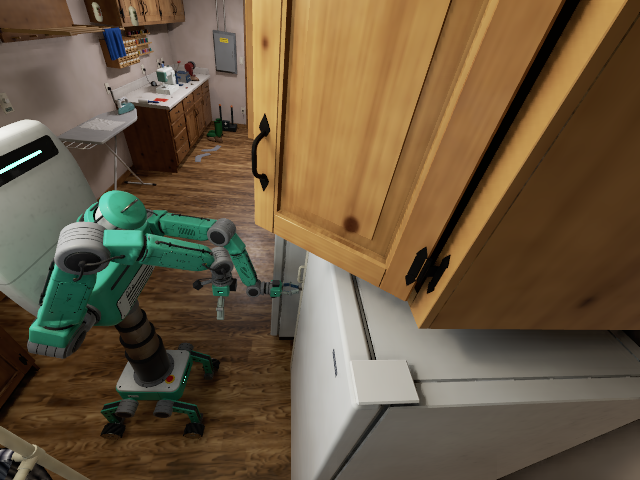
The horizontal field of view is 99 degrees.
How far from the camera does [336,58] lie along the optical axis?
360 mm

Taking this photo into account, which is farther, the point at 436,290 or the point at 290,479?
the point at 290,479

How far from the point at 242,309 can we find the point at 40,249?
64.34 inches

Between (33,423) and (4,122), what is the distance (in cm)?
212.2

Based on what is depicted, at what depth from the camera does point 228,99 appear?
5.49 meters

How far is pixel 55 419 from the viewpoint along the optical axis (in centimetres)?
161.2

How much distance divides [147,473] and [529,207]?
210.7cm

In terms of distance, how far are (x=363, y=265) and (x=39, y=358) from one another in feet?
8.20

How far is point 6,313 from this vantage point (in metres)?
2.06

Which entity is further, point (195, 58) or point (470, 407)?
point (195, 58)

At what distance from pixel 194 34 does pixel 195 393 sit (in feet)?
18.57

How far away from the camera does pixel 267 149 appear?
0.49 metres

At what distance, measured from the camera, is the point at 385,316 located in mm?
630

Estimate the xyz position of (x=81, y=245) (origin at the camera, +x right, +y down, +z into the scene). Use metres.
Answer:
(-0.534, 0.012, 0.615)

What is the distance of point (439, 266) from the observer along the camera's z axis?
0.44 metres

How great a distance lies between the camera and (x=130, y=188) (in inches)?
139.46

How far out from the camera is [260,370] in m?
1.99

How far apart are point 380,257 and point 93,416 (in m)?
2.13

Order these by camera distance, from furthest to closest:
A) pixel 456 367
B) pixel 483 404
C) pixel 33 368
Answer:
1. pixel 33 368
2. pixel 456 367
3. pixel 483 404

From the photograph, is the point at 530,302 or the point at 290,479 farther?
the point at 290,479

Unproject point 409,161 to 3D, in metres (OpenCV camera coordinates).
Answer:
(0.124, -0.109, 0.382)

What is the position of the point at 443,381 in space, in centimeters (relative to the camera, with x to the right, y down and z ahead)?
(23.9, 27.4, 53.2)

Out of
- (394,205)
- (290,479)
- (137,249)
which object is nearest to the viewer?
(394,205)
